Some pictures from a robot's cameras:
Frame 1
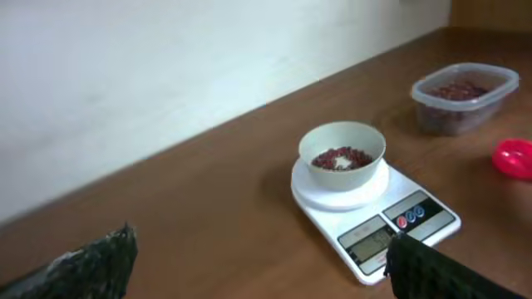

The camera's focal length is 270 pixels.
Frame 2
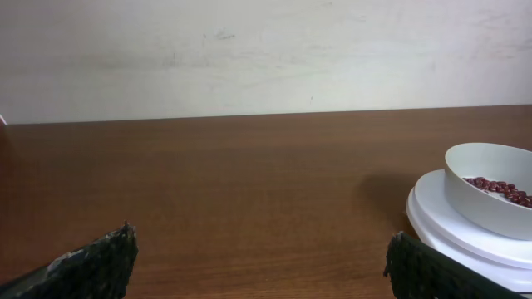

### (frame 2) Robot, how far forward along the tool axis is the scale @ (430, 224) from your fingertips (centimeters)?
15.0 centimeters

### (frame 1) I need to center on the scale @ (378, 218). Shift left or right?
Right

